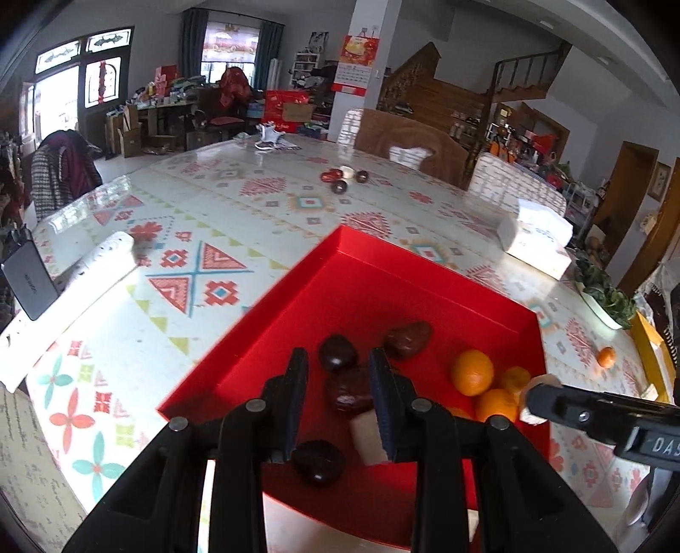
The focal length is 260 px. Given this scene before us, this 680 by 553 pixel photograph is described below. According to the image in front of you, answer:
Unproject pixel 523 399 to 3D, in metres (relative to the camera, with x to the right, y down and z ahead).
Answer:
(0.102, 0.063, 0.109)

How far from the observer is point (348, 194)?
42.0cm

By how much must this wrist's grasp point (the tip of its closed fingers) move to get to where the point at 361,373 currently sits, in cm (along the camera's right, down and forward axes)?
(1.4, 1.8, 2.4)

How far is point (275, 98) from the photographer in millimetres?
2106

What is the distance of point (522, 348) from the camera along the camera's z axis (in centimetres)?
21.7

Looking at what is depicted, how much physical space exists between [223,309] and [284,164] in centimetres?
39.7

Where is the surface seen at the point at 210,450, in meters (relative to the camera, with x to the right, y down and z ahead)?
(-0.041, 0.052, 0.064)

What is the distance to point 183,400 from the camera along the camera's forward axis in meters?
0.120

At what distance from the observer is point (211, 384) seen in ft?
0.468

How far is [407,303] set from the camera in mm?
243

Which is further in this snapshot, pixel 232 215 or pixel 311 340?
pixel 232 215

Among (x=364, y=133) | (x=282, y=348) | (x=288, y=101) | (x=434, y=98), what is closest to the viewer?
(x=282, y=348)

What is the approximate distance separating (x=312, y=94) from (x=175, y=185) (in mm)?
2644

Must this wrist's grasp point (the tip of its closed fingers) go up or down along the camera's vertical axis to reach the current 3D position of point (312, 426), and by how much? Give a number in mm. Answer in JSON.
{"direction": "down", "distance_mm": 51}

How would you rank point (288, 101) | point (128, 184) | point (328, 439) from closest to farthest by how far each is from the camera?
1. point (328, 439)
2. point (128, 184)
3. point (288, 101)

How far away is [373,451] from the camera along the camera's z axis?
0.118 metres

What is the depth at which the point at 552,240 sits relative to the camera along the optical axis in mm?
351

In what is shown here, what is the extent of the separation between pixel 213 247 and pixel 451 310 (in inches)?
10.20

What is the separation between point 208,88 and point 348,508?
12.313 feet

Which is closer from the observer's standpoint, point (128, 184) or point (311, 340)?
point (311, 340)

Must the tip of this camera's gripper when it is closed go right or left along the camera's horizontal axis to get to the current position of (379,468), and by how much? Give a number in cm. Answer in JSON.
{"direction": "right", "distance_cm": 2.5}

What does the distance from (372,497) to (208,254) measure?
0.844 feet

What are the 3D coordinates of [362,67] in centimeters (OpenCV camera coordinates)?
(21.8, -207.2, 182.0)

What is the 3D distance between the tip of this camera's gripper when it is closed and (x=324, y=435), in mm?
58

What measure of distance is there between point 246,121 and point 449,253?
347.5cm

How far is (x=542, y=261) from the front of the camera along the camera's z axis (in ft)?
1.191

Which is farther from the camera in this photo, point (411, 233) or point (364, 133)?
point (364, 133)
